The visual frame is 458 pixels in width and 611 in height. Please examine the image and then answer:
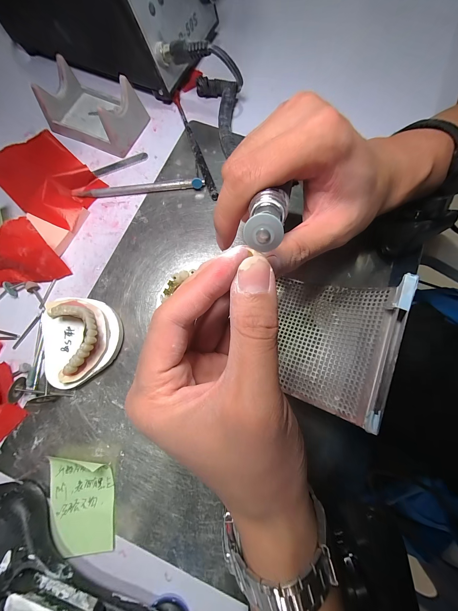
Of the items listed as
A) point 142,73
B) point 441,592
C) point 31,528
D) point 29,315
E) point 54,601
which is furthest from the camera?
point 441,592

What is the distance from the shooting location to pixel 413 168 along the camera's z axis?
15.6 centimetres

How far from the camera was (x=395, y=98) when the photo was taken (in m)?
0.842

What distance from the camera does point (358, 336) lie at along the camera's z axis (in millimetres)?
166

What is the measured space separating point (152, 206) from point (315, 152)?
0.190 meters

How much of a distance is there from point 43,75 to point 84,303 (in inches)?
13.41

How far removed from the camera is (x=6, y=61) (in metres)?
0.310

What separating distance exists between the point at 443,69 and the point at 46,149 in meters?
1.239

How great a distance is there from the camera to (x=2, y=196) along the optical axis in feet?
0.816

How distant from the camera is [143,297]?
0.725 feet

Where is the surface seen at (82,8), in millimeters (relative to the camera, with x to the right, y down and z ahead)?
(-145, -294, 226)

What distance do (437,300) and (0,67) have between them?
0.745 m

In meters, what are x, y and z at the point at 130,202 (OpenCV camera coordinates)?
(-0.108, -0.112, 0.249)

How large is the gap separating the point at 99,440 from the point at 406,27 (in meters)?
1.195

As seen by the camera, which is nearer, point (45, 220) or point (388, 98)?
point (45, 220)

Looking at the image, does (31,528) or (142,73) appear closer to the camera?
(31,528)

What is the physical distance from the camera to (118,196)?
249 mm

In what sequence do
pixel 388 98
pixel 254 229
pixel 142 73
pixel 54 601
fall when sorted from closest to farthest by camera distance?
1. pixel 254 229
2. pixel 54 601
3. pixel 142 73
4. pixel 388 98

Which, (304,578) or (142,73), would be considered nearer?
(304,578)

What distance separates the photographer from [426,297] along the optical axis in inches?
16.06

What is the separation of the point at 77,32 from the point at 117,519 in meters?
0.477

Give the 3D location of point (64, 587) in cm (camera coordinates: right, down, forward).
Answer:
(-10.8, 18.5, 15.0)

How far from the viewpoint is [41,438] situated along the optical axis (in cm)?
19.5
